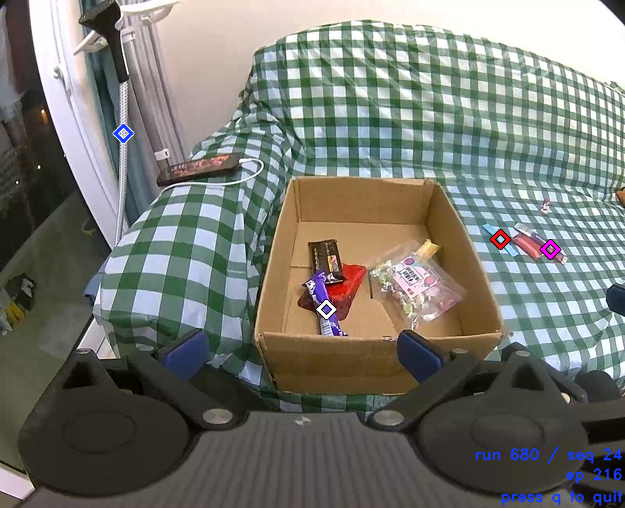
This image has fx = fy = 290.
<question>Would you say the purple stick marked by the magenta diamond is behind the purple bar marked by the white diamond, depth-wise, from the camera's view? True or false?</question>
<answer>true</answer>
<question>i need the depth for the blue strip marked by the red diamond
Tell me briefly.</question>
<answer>The depth is 0.545 meters.</answer>
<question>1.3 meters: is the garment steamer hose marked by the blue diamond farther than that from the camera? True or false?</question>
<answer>false</answer>
